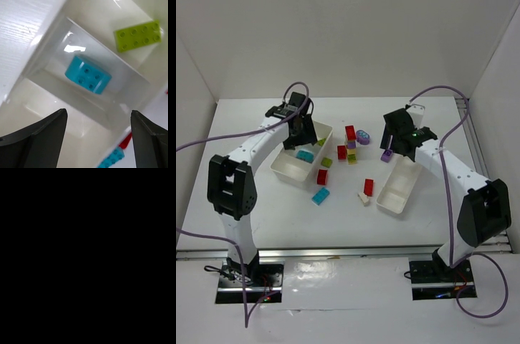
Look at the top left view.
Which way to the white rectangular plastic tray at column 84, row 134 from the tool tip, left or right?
Left.
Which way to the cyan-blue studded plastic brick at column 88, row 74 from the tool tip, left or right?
Left.
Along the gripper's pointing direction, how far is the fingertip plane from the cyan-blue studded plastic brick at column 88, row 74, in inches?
2.9 in.
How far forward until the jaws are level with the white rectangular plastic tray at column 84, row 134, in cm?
4.8 cm.
